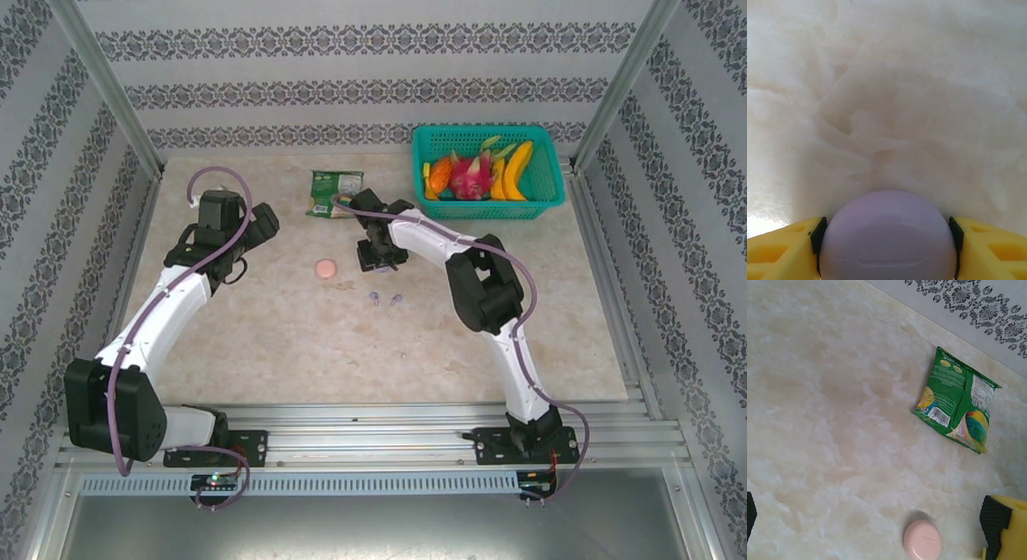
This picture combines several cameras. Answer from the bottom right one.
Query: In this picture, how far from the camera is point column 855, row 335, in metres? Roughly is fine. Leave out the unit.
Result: 0.37
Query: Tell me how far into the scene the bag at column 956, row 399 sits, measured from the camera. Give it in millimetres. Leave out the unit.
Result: 376
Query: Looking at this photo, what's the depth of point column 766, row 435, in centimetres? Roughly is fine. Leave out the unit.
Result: 26
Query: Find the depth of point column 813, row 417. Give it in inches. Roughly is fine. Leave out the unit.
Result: 12
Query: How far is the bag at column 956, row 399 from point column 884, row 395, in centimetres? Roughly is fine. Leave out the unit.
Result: 12
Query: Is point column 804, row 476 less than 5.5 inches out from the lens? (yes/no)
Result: No.
